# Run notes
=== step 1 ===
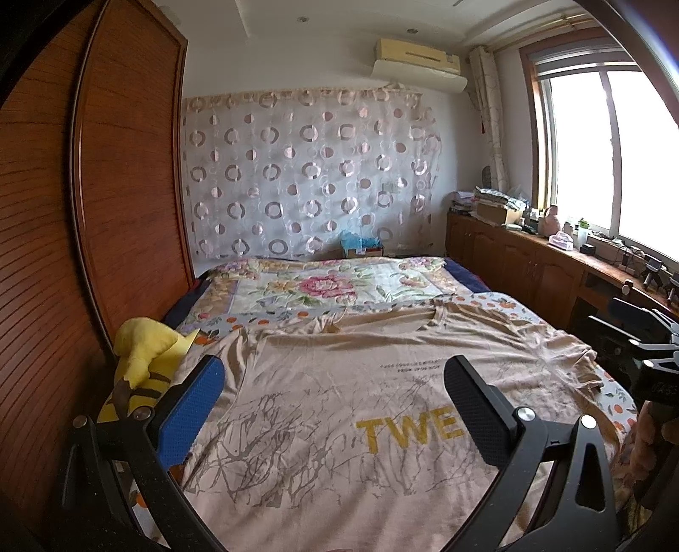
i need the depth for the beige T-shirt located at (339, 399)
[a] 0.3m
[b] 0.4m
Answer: a
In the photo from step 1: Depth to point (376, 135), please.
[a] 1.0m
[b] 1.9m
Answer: b
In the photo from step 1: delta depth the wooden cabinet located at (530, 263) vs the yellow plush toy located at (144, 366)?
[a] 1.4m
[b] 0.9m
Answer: b
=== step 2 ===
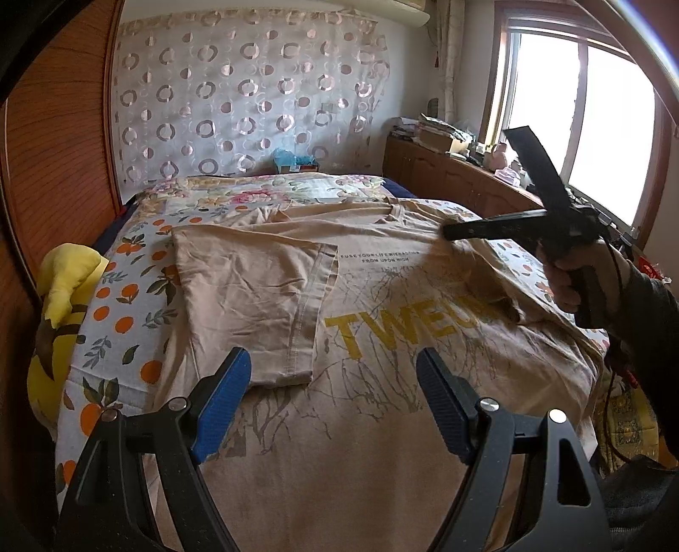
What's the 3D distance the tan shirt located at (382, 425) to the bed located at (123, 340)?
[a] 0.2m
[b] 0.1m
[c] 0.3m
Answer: a
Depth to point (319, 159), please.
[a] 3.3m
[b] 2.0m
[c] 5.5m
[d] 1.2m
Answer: b
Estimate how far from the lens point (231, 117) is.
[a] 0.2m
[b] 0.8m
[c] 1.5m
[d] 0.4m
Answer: c
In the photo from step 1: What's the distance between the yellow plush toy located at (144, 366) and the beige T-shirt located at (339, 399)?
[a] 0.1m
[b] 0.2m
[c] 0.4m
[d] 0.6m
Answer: c
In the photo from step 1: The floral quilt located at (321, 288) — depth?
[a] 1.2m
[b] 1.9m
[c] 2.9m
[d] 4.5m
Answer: a
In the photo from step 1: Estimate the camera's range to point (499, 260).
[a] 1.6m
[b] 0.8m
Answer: a
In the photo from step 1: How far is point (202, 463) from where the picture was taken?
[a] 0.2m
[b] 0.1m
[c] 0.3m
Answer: a
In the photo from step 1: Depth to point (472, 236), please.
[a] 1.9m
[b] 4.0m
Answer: a
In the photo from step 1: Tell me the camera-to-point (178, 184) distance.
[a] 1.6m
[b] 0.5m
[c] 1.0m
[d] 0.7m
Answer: c
